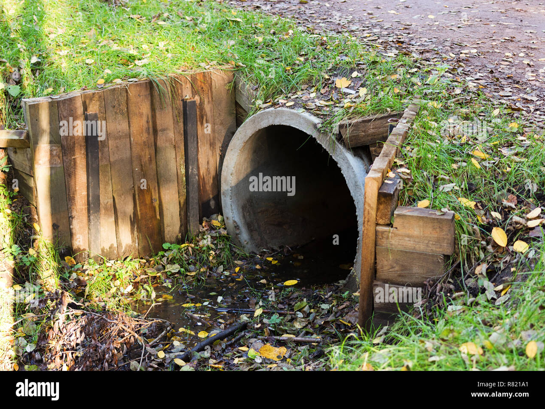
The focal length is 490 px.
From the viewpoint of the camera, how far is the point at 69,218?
14.8ft

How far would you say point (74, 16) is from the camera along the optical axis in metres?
5.75

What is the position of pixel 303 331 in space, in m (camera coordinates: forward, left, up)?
(4.03, -0.25, -1.05)

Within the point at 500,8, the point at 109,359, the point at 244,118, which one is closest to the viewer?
the point at 109,359

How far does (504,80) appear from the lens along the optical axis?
501 centimetres

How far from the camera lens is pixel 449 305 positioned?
9.73 feet

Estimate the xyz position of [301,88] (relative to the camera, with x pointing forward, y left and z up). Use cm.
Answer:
(495, -30, 117)

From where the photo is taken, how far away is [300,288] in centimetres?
488

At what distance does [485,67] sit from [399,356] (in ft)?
13.1

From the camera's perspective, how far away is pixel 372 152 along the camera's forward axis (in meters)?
4.22

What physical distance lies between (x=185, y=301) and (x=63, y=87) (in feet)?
7.61

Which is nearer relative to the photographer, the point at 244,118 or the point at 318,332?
the point at 318,332

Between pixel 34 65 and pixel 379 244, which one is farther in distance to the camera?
pixel 34 65

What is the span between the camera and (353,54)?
5161 millimetres

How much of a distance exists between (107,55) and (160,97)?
0.78 m

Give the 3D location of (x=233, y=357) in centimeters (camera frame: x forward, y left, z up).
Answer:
(377, 30, -118)

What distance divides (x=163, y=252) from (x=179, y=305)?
2.76 ft

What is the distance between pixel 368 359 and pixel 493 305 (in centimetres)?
81

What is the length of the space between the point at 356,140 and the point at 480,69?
2.02 m

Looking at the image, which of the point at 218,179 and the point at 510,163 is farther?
the point at 218,179

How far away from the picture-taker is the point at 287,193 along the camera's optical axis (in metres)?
5.91

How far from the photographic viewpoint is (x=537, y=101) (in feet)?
15.1

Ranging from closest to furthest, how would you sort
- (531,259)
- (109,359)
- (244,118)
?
(531,259) < (109,359) < (244,118)
